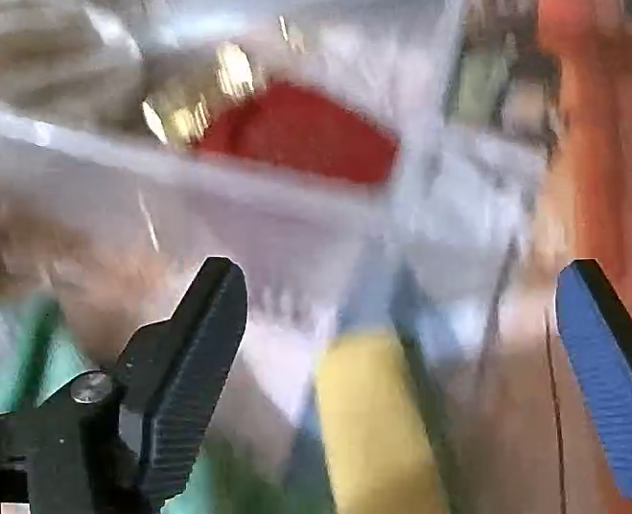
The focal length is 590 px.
the spot at <502, 459> range from camera	15.5 cm
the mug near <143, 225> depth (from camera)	mug not visible
the spot at <591, 53> behind the spot at <526, 459> (depth)	11.1 cm
distance camera to the box near <107, 153>	15.8 cm
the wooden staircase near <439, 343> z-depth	not in frame
